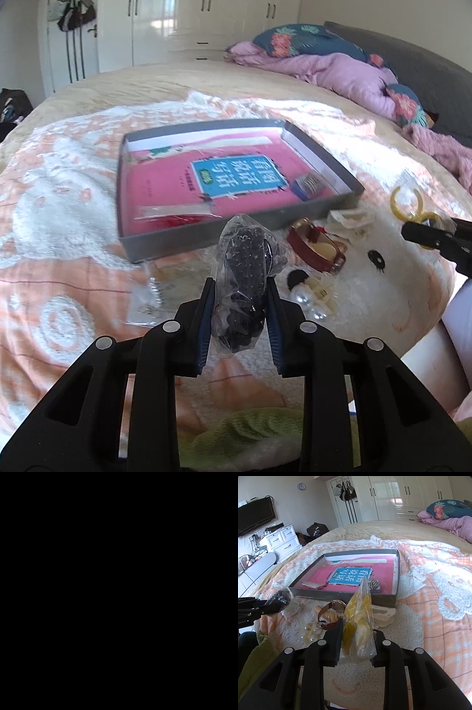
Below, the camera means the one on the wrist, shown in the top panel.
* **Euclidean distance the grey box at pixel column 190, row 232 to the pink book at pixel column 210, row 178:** 12 cm
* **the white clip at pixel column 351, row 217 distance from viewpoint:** 25 cm
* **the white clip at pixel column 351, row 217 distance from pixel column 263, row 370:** 20 cm
